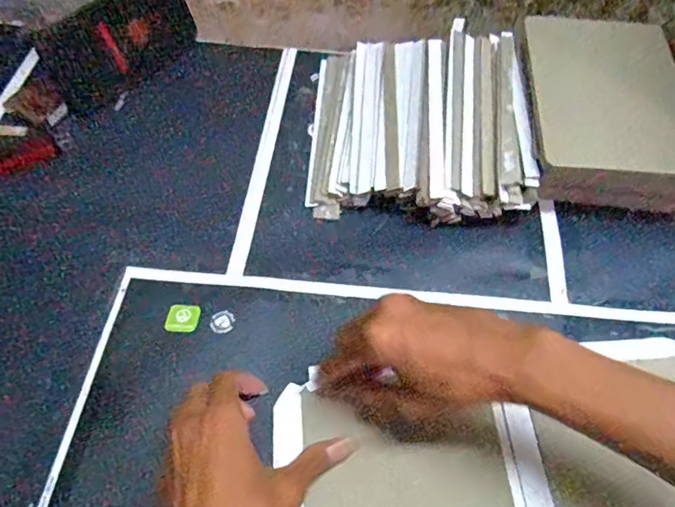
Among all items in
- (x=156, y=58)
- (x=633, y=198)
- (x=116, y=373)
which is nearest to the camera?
(x=116, y=373)

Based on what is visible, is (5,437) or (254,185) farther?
(254,185)

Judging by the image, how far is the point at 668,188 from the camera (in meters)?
0.465

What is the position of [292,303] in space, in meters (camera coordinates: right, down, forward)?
(-0.037, 0.042, 0.443)

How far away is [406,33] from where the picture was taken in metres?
0.683

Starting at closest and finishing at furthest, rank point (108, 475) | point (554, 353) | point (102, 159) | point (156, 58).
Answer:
point (554, 353) → point (108, 475) → point (102, 159) → point (156, 58)

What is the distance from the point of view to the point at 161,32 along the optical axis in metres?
0.608

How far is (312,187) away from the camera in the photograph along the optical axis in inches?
20.01

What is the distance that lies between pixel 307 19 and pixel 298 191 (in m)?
0.298

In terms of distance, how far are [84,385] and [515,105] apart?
457 mm

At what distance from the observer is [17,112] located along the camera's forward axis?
55.9 cm

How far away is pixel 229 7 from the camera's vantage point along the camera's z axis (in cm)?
68.1

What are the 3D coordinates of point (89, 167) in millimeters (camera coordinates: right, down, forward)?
(-246, -84, 540)

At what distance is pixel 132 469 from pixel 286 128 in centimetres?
35.5

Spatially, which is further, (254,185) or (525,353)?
(254,185)

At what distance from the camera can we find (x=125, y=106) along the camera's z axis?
1.893 feet

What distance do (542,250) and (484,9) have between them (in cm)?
34.5

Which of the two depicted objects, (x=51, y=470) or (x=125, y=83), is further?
(x=125, y=83)

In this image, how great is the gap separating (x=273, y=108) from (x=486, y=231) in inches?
10.81

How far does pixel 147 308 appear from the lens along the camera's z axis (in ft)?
1.447

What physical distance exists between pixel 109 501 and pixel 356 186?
31.5cm

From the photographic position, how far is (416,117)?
1.707 feet

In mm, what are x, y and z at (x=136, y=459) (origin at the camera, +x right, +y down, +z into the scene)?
(-141, 146, 374)
